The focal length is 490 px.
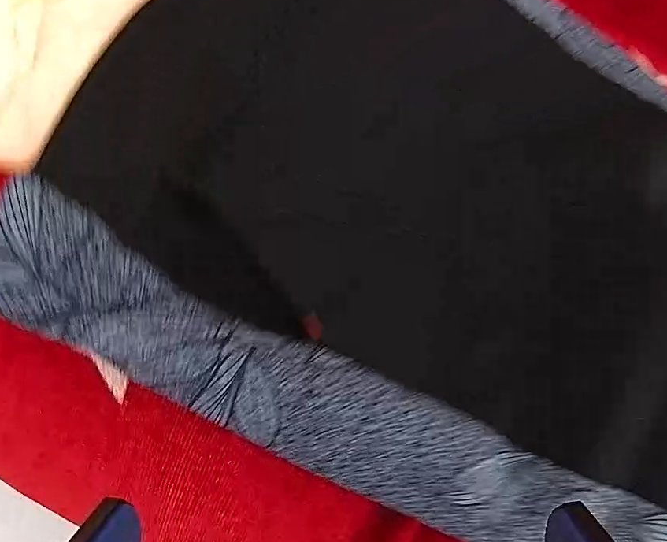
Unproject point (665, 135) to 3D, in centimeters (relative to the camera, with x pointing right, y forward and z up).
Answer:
(22.5, 27.3, 10.5)

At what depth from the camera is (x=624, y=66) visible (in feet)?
0.997

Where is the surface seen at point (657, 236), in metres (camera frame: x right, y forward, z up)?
(0.176, 0.226, 0.027)

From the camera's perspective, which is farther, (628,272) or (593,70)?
(593,70)

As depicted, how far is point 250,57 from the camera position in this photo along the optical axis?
0.626 feet

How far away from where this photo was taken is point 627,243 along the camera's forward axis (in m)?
0.215

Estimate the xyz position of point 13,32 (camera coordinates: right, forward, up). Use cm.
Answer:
(-14.9, 17.7, 12.2)

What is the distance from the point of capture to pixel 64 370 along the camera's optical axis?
16.9 centimetres

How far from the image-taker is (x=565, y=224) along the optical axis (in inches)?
8.37

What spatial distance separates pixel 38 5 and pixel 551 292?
0.919ft

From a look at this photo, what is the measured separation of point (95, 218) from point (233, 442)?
3.84 inches

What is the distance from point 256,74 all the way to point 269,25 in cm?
3.2

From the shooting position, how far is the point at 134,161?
0.163 meters

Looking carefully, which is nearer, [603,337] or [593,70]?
[603,337]

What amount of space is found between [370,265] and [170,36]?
129 mm

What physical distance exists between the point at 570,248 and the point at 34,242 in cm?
21.9

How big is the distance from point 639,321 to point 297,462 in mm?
169

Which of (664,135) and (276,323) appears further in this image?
(664,135)

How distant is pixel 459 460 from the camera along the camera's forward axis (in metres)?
0.175

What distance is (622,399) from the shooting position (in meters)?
0.189

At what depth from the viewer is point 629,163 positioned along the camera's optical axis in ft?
0.804
